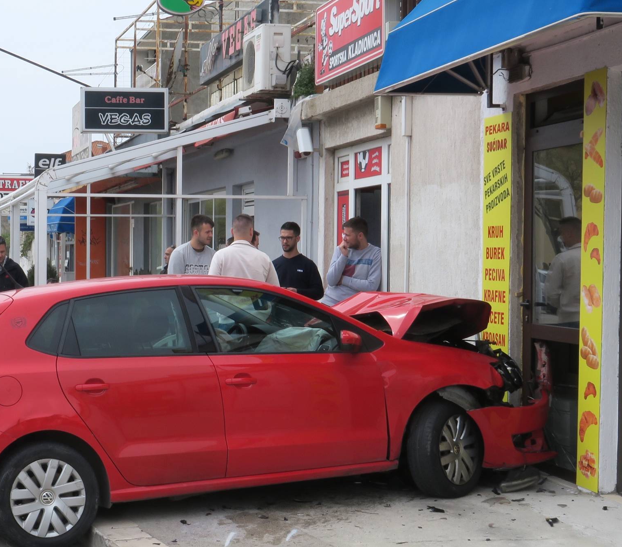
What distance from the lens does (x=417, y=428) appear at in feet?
22.1

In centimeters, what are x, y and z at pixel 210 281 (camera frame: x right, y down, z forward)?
(-64, 5, 648)

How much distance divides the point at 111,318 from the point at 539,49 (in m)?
3.89

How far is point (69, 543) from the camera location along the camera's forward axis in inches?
229

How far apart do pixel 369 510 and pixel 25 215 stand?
32288 millimetres

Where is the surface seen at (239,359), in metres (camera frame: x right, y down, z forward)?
(-0.45, 0.54, 6.31)

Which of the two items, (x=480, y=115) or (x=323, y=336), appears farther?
(x=480, y=115)

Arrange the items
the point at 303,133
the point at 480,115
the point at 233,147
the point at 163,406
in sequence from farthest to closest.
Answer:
the point at 233,147 > the point at 303,133 > the point at 480,115 > the point at 163,406

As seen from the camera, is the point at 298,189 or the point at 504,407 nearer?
the point at 504,407

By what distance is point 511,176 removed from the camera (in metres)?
7.96

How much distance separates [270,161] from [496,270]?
23.2 feet

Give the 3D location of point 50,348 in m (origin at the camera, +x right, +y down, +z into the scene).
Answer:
(-1.53, 0.44, 5.91)

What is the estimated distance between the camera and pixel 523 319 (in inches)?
313

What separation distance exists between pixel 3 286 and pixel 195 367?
293 inches

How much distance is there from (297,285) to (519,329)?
304 cm

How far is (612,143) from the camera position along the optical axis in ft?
22.0

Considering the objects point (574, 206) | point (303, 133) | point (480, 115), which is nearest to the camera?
point (574, 206)

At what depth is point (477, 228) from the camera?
873 centimetres

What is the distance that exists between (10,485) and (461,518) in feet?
9.00

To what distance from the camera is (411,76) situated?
23.7ft

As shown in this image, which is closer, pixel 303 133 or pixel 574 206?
pixel 574 206

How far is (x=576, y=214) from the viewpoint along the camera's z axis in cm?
731

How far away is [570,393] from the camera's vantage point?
24.6ft
